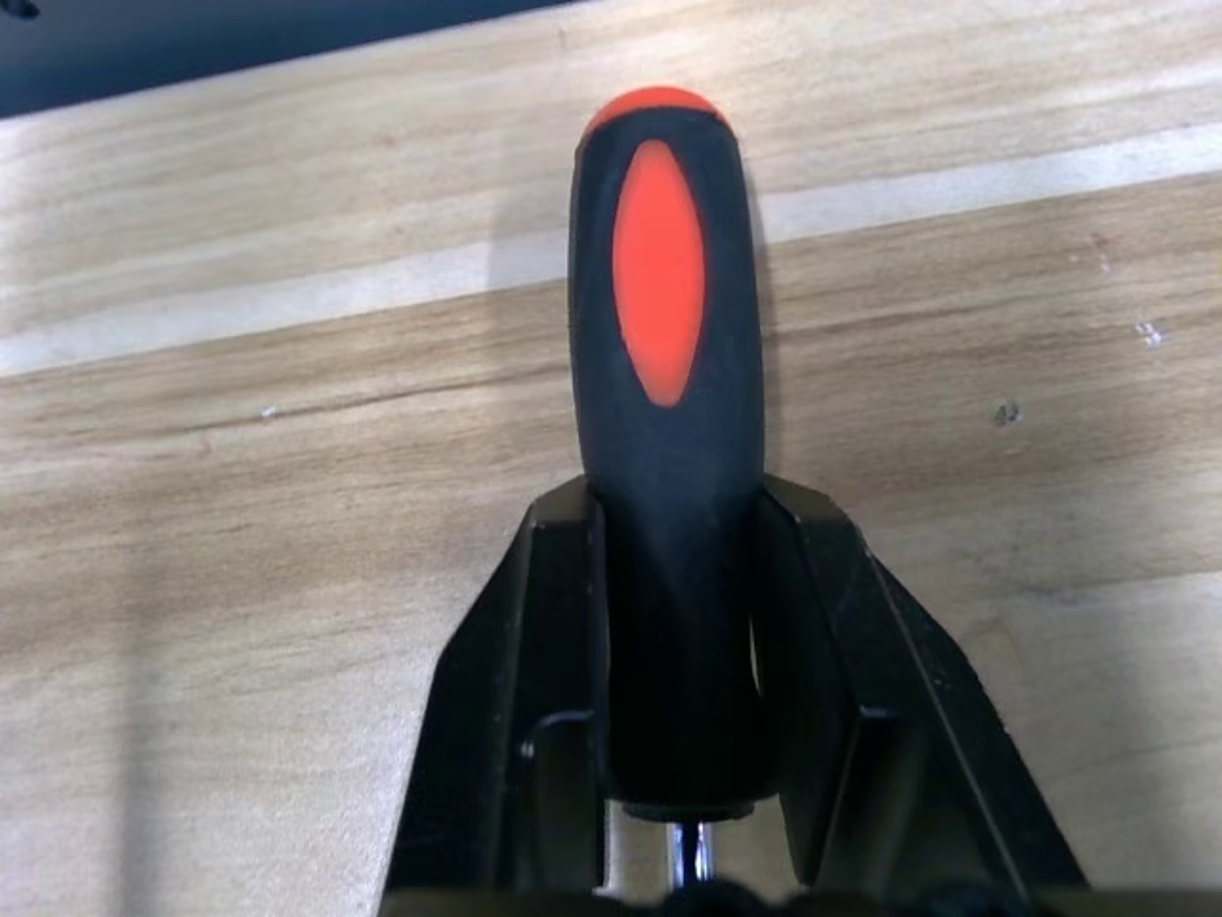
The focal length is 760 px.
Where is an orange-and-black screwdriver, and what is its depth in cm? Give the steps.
Position in the image: (669, 459)
Edges: (651, 88), (693, 803)
Size in pixels = √((693 - 651)² + (803 - 88)²) = 716 px
Real size ≈ 9.3 cm
Distance from the camera = focal length × real size / size in pixels = 760 × 9.3 / 716 = 9.9 cm
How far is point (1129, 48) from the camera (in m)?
0.13
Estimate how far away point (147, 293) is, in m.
0.14
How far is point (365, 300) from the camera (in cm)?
13.5
